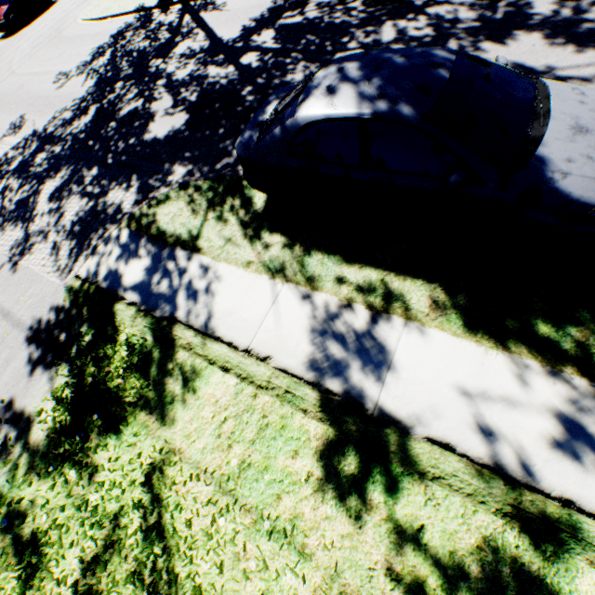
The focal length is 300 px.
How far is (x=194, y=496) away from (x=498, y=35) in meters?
9.26

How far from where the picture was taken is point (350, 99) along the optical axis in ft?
11.2

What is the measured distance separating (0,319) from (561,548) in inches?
360

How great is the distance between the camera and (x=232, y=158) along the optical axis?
250 inches

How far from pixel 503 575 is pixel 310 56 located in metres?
9.84

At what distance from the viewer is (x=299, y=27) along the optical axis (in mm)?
8398

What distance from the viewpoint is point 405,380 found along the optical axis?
331cm

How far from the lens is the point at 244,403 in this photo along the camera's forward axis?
12.5 feet

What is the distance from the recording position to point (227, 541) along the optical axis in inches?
124

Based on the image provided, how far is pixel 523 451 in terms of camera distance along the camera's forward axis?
275cm

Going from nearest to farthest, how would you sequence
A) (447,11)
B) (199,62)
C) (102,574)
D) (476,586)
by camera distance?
(476,586) < (102,574) < (447,11) < (199,62)

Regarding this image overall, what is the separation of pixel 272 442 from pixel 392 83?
14.2ft

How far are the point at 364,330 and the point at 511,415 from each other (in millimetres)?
1658

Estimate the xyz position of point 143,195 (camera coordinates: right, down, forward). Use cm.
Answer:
(-342, -226, 662)

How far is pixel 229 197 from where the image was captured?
564 centimetres

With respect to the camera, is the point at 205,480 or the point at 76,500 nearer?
the point at 205,480

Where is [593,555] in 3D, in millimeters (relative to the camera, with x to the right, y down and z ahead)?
(2358, 2054, 2369)

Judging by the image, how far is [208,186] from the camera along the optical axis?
5.98m

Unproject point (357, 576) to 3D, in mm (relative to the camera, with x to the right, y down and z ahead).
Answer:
(554, 2579, 2746)

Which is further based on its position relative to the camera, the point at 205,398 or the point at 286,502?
the point at 205,398

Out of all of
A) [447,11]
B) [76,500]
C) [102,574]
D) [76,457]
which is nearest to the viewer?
[102,574]

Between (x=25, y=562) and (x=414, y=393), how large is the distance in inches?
199

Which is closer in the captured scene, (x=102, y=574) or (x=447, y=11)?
(x=102, y=574)
